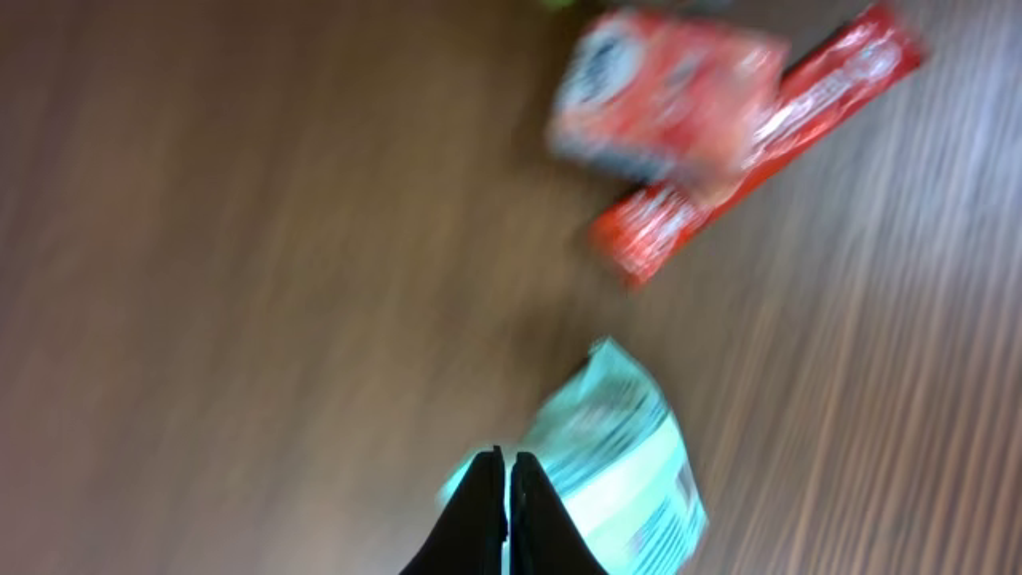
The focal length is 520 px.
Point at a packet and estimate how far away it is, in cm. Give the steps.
Location: (871, 53)
Edges: (610, 258), (903, 27)
Span in the image = √((903 - 610)² + (258 - 27)²) = 373 px
Real span ≈ 15.9 cm
Depth = focal length · real span / span in the image = 520 · 15.9 / 373 = 22.2 cm
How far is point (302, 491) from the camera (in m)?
0.238
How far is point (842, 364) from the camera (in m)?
0.220
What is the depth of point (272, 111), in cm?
24.8
